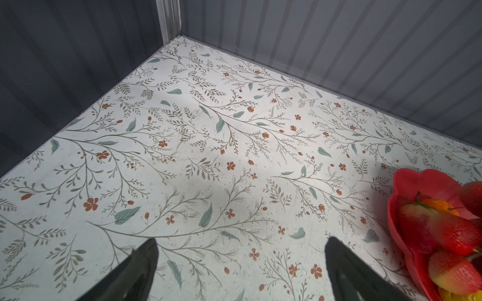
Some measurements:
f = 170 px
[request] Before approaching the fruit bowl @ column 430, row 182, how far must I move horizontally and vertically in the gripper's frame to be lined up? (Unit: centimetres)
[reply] Aligning the claw with the fruit bowl @ column 430, row 182 in the end effector's frame takes 36.6 cm to the right and 10.8 cm down.
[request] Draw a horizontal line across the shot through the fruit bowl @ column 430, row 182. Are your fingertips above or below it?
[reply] In the shot, the fingertips are below the fruit bowl @ column 430, row 182.
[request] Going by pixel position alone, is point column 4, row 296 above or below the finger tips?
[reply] Point column 4, row 296 appears below the finger tips in the picture.
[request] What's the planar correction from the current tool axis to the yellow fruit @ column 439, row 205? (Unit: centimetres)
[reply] Shift 35.0 cm to the right and 12.5 cm down.
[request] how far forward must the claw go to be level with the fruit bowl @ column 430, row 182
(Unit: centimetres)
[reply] Roughly 19.7 cm ahead of the tips.
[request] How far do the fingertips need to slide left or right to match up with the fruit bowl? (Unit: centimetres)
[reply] Looks like 36.6 cm to the right.
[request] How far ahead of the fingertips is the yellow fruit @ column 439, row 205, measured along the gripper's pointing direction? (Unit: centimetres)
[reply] It's 15.8 cm.
